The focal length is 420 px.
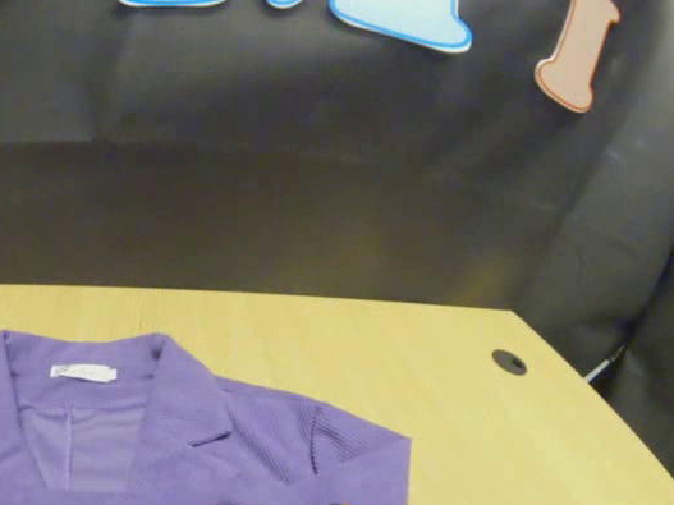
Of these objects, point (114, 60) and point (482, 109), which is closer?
point (114, 60)

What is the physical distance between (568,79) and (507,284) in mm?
398

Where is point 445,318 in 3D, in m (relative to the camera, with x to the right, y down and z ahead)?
(0.159, 0.104, 0.573)

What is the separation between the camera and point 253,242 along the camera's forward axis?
48.0 cm

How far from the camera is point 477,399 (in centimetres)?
40.2

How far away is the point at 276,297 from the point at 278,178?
6.68 inches

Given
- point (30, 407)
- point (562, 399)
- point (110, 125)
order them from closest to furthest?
point (30, 407), point (110, 125), point (562, 399)

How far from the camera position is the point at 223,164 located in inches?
16.90

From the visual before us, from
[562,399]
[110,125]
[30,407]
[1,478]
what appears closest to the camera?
[1,478]

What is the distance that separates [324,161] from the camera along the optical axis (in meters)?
0.462

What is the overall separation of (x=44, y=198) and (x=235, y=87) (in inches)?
9.96

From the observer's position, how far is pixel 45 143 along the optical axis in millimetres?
355

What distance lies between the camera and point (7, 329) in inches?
12.38

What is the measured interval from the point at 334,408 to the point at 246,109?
13.81 inches

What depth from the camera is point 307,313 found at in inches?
19.10

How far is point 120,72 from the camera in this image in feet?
1.162

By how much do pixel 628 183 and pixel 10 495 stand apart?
3.056 ft

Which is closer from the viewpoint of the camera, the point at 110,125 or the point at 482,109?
the point at 110,125

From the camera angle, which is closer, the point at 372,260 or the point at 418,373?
the point at 418,373

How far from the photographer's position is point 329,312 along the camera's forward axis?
501 millimetres

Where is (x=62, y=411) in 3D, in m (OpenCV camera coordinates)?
(-0.214, 0.129, 0.241)

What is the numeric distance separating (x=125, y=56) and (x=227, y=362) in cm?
38.2

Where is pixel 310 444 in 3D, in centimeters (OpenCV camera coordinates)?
(-1.9, 16.3, 27.6)
